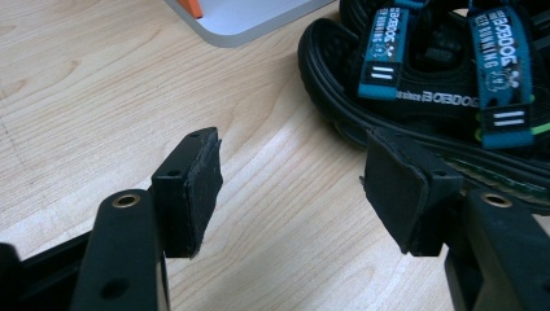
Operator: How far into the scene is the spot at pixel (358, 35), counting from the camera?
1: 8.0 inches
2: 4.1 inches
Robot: 1
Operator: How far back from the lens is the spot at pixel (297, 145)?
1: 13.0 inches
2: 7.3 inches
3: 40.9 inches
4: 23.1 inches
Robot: 2
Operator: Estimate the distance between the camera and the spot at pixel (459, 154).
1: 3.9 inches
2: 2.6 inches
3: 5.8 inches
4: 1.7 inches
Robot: 3
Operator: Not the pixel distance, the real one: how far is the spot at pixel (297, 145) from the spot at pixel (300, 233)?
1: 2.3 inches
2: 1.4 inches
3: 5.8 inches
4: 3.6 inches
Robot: 1
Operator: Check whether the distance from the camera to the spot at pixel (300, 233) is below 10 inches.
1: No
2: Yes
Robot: 2
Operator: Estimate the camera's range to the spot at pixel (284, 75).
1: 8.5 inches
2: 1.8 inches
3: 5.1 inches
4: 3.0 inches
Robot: 1
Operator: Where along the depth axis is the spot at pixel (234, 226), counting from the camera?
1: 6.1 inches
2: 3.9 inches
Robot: 1
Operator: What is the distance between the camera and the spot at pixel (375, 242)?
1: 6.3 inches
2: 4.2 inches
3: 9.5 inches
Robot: 1
